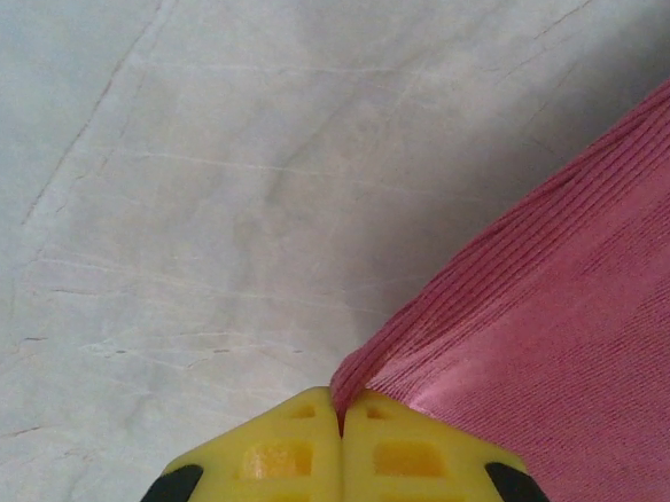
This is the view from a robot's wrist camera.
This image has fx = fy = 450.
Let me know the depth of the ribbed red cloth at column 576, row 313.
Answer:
About 11.9 cm
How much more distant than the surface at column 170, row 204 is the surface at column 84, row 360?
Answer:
About 2.6 cm
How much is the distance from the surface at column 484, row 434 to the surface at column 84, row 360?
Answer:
About 12.9 cm
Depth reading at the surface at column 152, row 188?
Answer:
About 11.7 cm
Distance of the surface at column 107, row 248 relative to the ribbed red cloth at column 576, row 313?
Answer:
About 12.9 cm
